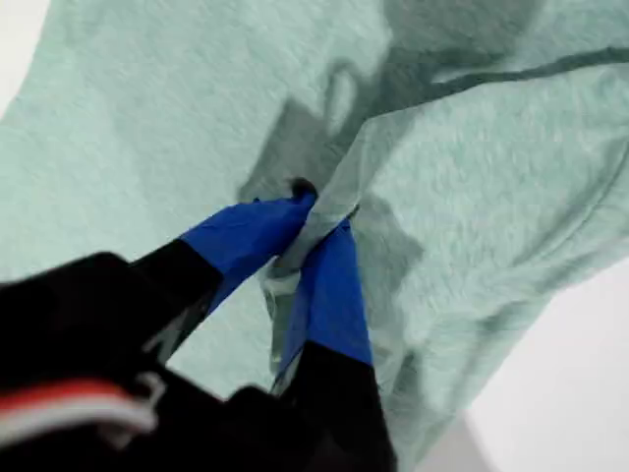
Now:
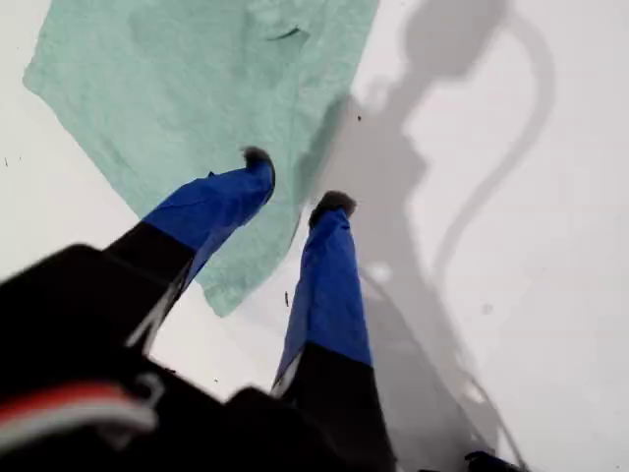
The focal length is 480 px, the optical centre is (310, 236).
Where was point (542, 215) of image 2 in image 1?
out of view
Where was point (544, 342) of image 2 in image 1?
out of view
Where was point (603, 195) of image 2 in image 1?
out of view
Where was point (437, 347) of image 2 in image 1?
out of view
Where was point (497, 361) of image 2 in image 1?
out of view
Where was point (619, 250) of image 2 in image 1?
out of view
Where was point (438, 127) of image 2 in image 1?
[499, 421]
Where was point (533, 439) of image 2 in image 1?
out of view
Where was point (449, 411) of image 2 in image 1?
out of view
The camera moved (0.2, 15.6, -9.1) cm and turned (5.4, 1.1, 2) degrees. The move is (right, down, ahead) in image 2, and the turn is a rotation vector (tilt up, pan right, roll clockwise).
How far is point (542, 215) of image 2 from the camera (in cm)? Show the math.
Match in image 1: out of view, so can't triangulate
Estimated depth ~ 27.5 cm
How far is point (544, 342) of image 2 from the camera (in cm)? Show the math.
Match in image 1: out of view, so can't triangulate
Estimated depth ~ 29.1 cm
